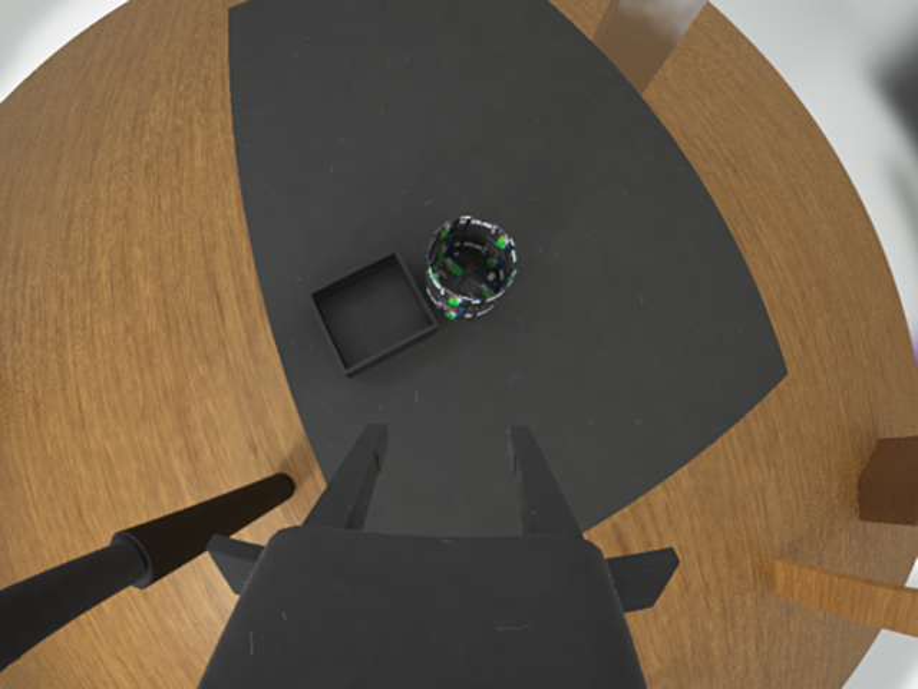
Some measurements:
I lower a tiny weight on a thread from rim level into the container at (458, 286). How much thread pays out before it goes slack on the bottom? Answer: Roughly 86 millimeters.
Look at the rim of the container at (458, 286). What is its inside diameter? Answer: Roughly 91 millimeters.
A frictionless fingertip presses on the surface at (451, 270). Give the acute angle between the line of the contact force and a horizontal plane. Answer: Roughly 90 deg.
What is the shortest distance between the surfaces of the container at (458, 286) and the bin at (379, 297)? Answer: Roughly 9 millimeters.
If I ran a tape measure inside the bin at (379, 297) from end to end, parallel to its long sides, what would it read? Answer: Roughly 108 millimeters.
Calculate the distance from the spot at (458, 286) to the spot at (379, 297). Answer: Roughly 97 millimeters.
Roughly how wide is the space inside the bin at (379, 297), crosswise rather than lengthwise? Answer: Roughly 97 millimeters.
